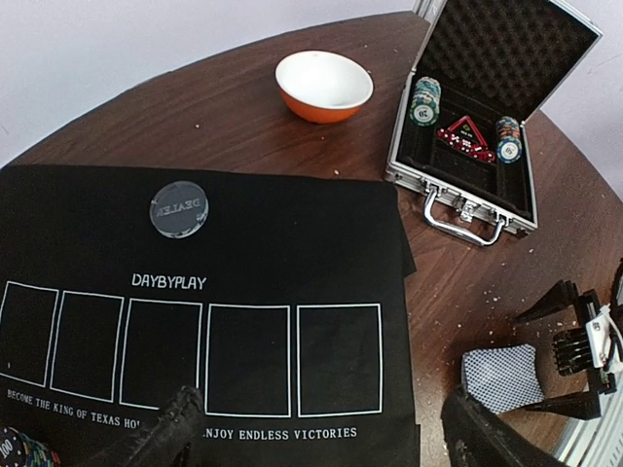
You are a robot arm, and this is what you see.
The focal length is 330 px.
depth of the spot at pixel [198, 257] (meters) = 0.286
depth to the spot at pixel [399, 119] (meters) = 0.382
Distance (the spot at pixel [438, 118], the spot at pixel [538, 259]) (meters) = 0.240
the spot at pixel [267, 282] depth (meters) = 0.284
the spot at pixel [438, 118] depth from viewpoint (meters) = 0.426
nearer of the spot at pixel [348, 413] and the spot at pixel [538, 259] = spot at pixel [348, 413]
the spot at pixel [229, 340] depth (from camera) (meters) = 0.260
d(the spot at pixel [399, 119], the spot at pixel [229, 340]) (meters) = 0.319
